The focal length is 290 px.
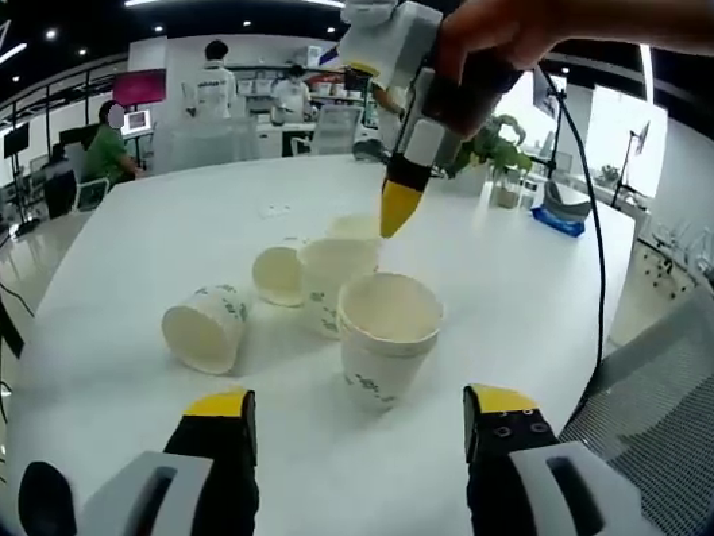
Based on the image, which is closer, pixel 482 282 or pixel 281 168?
pixel 482 282

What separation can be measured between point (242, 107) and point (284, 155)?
0.710m

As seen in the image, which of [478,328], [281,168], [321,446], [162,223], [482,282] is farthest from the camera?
[281,168]

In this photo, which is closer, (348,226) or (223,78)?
(348,226)

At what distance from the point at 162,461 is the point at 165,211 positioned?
657 mm

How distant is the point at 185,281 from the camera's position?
1.118 ft

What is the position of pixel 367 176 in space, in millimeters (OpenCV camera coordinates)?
(35, -299, 900)

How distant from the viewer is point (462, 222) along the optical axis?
0.618m

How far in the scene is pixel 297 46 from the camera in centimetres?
382.0

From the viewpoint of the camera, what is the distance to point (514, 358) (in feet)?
0.893

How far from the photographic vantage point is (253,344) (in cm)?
26.5

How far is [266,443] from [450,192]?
836 mm

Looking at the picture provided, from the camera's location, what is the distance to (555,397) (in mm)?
221

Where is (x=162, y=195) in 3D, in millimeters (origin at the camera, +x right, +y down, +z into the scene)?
(-543, -199, 646)

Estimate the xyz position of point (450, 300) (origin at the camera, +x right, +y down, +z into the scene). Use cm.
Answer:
(12.1, 4.3, 35.9)

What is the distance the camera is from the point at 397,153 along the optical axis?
0.193 metres

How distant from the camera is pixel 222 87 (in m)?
1.693

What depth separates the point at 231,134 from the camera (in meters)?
0.948

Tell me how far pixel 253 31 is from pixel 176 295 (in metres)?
5.119

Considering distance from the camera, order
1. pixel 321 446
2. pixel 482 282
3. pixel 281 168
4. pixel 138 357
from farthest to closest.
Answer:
pixel 281 168
pixel 482 282
pixel 138 357
pixel 321 446

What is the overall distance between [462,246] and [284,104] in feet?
11.533

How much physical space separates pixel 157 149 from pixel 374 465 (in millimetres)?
1147
